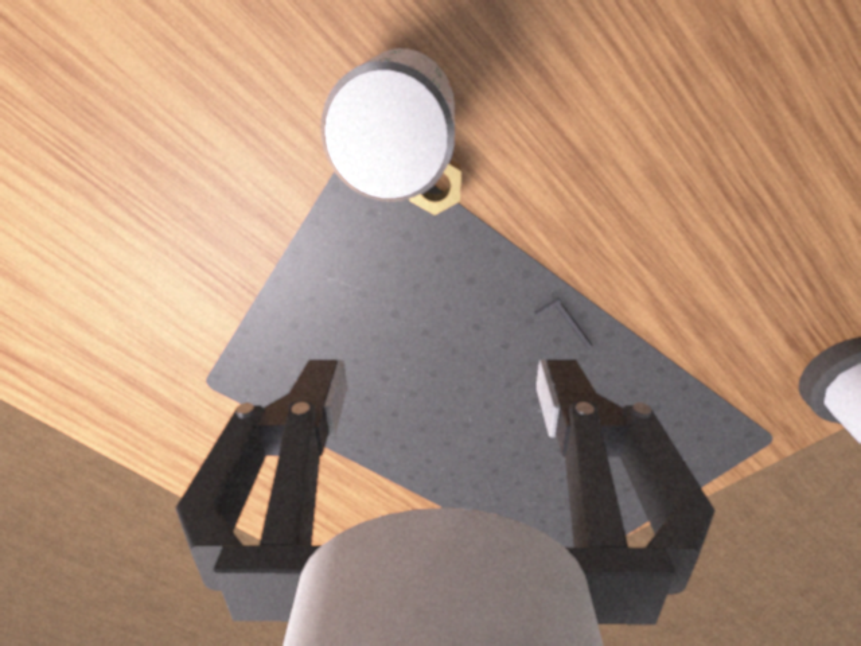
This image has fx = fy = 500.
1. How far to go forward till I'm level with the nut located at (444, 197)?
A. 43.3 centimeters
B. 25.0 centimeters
B.
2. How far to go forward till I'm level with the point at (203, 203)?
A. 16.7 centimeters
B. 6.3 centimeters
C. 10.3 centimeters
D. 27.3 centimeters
D.
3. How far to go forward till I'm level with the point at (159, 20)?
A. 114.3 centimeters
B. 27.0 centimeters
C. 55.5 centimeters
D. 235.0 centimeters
B.
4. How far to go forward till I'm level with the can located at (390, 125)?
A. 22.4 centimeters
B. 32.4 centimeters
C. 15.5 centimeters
C.
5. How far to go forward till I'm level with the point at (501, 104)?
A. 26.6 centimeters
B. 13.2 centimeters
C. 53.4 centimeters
A.
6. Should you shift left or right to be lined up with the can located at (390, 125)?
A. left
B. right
A.
